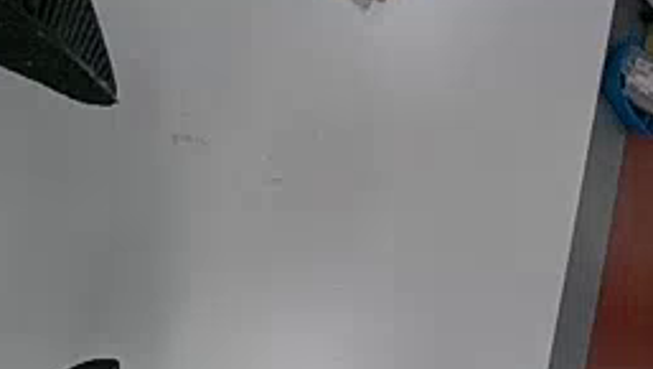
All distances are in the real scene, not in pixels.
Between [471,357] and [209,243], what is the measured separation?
20.7 centimetres

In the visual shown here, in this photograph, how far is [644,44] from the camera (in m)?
2.153

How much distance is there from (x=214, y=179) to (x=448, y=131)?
0.544 ft

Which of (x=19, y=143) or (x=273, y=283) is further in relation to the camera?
(x=273, y=283)

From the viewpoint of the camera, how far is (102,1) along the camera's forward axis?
0.807 feet

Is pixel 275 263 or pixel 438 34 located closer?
pixel 275 263

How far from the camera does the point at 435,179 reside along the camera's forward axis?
1.167 feet

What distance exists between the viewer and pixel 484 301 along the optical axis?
0.379 metres

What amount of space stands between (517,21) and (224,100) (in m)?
0.240

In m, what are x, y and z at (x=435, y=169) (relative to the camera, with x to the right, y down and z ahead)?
(0.070, -0.009, 0.356)

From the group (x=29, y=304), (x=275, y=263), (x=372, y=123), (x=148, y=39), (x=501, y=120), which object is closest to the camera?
(x=29, y=304)

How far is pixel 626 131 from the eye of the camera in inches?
82.12

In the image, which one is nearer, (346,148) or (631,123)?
(346,148)

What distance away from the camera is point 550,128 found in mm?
426

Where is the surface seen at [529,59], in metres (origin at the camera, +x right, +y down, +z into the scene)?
(0.150, -0.091, 0.413)

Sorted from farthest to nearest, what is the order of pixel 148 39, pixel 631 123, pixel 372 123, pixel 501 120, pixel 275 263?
pixel 631 123 → pixel 501 120 → pixel 372 123 → pixel 275 263 → pixel 148 39

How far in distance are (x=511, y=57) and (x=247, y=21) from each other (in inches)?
8.20

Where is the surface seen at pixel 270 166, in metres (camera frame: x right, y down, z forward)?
(-0.029, -0.009, 0.289)

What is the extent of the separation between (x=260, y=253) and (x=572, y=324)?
1.858m

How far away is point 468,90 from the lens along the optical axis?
1.231ft

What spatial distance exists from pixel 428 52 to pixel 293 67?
101 mm

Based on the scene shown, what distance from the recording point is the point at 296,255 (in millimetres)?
295

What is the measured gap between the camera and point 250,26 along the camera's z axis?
0.935 feet
